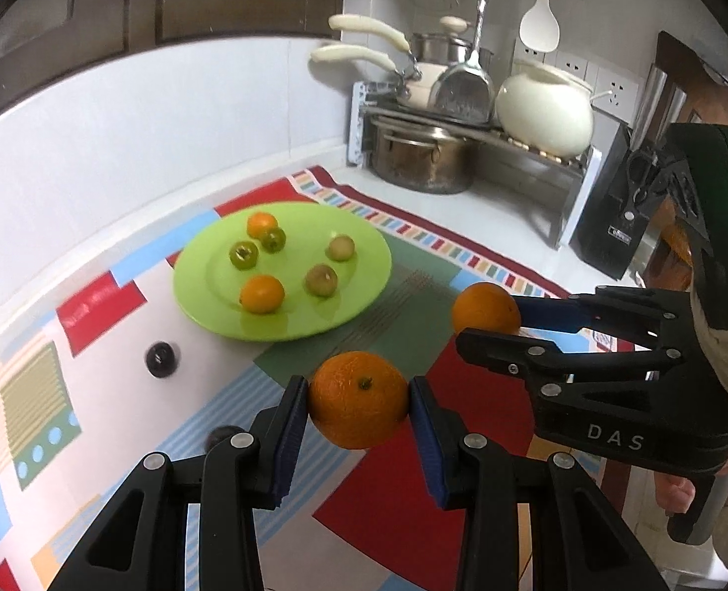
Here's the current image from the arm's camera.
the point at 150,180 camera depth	276 mm
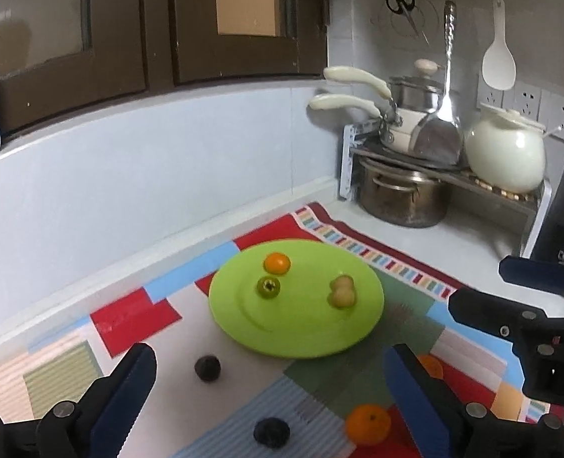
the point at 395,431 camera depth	226 mm
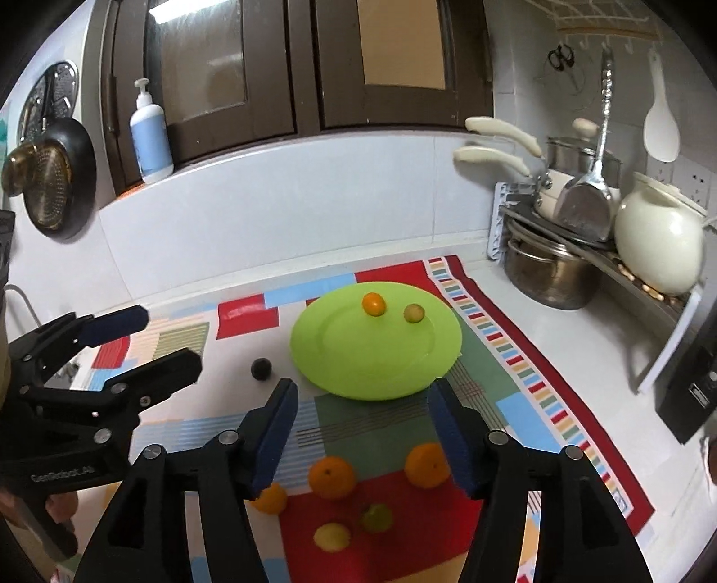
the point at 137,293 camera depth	398 mm
